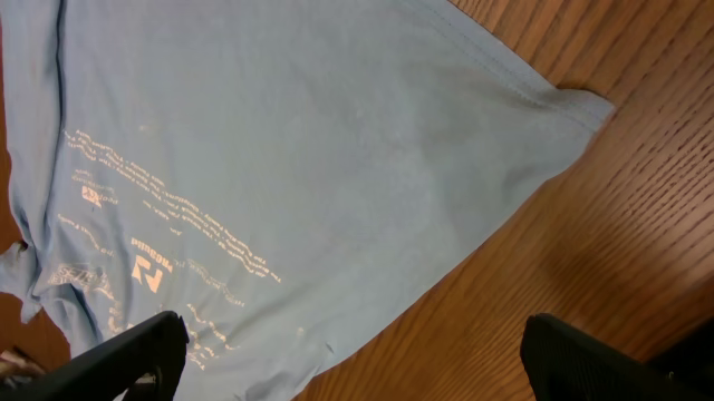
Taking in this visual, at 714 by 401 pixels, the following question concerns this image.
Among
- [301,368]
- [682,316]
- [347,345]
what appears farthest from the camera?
[301,368]

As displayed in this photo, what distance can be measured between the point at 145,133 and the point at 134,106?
23 millimetres

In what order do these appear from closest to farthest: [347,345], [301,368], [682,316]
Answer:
1. [682,316]
2. [347,345]
3. [301,368]

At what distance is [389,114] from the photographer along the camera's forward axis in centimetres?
23.0

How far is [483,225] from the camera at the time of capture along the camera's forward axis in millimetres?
239

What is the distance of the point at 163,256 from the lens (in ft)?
1.231

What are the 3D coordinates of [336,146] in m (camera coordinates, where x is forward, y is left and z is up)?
(0.253, 0.012, 0.037)

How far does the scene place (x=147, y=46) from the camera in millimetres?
274

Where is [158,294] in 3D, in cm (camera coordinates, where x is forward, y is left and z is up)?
(40.8, 22.1, -10.9)

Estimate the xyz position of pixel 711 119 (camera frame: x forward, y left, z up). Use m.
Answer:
(0.175, -0.174, 0.039)

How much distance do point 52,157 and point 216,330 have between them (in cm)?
25.1

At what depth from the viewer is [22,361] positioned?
25.88 inches

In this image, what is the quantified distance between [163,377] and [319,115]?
0.631ft

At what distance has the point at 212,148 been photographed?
0.293m

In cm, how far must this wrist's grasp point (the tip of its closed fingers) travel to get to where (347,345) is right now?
25.9

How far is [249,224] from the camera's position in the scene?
31.3 cm

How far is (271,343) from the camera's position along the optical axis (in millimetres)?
372

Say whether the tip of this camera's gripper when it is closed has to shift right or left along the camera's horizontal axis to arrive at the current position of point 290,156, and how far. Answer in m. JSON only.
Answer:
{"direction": "left", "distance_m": 0.047}

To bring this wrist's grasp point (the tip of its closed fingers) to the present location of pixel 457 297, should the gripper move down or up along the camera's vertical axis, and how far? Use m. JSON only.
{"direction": "down", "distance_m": 0.039}

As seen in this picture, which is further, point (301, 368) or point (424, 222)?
point (301, 368)

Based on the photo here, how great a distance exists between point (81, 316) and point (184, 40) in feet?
1.409

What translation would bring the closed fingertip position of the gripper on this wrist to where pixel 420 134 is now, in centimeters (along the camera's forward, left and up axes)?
(13.4, -4.2, 7.6)

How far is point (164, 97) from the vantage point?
289mm

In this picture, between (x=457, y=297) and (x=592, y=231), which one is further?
(x=457, y=297)

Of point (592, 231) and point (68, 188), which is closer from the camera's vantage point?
point (592, 231)

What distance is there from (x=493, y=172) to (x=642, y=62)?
0.088 metres

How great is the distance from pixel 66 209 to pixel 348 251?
0.336 metres
